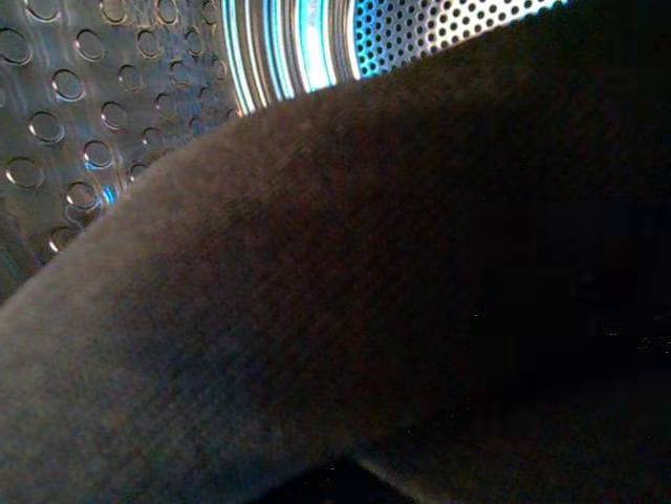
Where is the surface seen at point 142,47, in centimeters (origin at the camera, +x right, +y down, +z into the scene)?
(-14.9, -15.2, 32.4)

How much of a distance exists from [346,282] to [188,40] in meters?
0.39

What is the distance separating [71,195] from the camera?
0.27 metres

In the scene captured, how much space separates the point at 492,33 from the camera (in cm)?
7.2

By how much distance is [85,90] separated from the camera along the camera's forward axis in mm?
279

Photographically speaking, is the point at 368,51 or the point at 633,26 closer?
the point at 633,26

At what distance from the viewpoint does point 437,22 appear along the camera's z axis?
18.67 inches

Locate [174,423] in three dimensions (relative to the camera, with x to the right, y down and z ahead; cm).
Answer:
(-2.2, 2.4, 5.8)

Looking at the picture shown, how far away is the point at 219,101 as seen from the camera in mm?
426

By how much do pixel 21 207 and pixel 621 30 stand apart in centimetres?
28.5

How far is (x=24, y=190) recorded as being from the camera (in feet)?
0.80

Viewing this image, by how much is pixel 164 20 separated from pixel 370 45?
0.24 meters

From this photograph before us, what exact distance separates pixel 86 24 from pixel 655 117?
1.066 ft

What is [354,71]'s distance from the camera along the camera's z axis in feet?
1.63

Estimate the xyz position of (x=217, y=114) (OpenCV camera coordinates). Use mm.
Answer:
(-119, -132, 423)

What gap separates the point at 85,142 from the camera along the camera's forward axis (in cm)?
28.0

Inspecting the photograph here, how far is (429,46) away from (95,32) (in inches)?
13.57

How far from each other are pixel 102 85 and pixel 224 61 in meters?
0.17

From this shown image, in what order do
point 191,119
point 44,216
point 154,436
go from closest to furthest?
point 154,436 → point 44,216 → point 191,119

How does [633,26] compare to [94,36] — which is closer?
[633,26]

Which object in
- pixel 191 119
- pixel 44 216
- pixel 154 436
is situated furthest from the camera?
pixel 191 119

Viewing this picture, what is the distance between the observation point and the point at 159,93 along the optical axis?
1.127ft

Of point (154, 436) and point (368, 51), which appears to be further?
point (368, 51)
